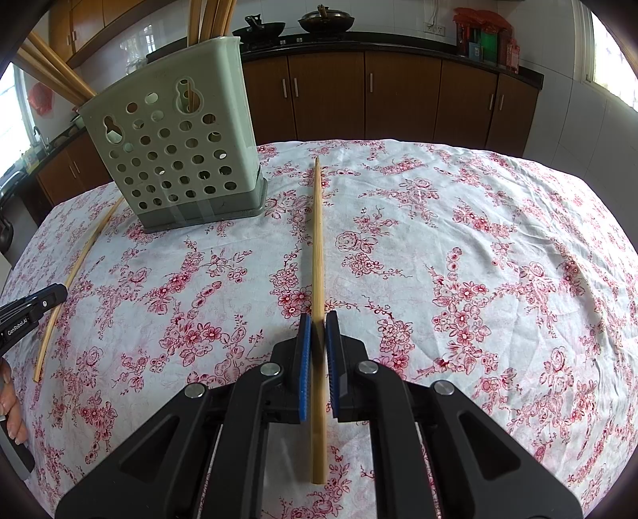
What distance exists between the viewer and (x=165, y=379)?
11.1 centimetres

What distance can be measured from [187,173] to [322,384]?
0.563 ft

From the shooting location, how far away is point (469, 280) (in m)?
0.14

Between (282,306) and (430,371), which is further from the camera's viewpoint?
(282,306)

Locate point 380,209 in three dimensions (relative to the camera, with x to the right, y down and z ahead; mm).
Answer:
(51, -41, 195)

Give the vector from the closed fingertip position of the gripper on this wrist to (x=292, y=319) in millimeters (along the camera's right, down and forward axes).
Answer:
(-16, -3, 7)

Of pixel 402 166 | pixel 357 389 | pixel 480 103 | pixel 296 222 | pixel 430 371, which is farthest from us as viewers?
pixel 480 103

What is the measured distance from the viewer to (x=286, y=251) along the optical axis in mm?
171

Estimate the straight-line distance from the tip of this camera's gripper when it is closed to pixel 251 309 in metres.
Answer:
0.04

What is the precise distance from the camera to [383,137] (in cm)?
124.5

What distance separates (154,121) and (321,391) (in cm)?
19.5

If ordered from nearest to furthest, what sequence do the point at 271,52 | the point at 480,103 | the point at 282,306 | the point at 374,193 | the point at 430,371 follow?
the point at 430,371 → the point at 282,306 → the point at 374,193 → the point at 271,52 → the point at 480,103

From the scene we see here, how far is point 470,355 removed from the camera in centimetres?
11.0

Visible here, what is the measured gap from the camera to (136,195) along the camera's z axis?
16.9cm

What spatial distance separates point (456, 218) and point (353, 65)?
1.19 meters

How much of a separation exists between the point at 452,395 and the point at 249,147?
0.20 m

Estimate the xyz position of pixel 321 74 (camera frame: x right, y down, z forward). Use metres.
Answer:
(0.017, -0.926, 0.979)

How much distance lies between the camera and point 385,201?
0.20 m

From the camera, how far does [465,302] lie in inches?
5.22

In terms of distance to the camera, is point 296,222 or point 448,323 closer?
point 448,323

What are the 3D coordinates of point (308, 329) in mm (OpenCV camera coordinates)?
(-5, 31, 106)

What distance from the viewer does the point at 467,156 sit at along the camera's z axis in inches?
10.38

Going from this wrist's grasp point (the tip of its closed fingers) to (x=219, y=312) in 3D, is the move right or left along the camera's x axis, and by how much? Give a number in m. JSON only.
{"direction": "left", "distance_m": 0.062}

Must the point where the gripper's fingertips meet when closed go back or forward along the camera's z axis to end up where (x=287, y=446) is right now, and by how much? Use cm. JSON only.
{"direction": "back", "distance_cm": 3.9}

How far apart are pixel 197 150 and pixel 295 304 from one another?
12.7cm

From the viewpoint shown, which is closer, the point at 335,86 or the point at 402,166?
the point at 402,166
